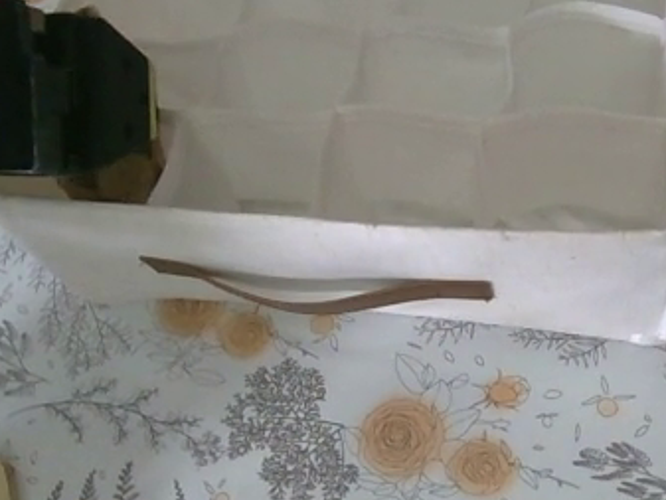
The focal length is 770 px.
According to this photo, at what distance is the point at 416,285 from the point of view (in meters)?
0.328

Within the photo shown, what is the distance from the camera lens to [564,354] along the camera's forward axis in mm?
364

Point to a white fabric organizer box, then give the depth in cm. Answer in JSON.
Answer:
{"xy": [366, 259], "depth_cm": 32.3}

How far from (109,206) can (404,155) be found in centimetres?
13.1

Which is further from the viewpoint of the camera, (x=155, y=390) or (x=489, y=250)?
(x=155, y=390)

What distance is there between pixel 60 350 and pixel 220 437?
0.119 m

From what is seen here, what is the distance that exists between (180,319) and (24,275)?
117 mm

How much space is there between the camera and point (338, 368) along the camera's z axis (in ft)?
1.293

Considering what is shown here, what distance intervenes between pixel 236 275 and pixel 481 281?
11.7cm

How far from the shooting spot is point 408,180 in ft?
1.159

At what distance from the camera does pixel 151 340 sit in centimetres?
43.5

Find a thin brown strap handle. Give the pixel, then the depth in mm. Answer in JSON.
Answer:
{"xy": [317, 307], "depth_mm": 365}

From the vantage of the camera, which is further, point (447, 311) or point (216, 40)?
point (216, 40)

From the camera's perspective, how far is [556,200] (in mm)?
318

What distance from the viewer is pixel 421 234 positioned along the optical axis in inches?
11.67

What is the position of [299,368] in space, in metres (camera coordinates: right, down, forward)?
(-0.017, 0.062, 0.400)

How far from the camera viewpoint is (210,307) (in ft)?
1.437

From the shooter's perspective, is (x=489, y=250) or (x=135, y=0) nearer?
(x=489, y=250)

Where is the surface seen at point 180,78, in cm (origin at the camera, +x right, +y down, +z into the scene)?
(-7.9, -9.0, 42.6)
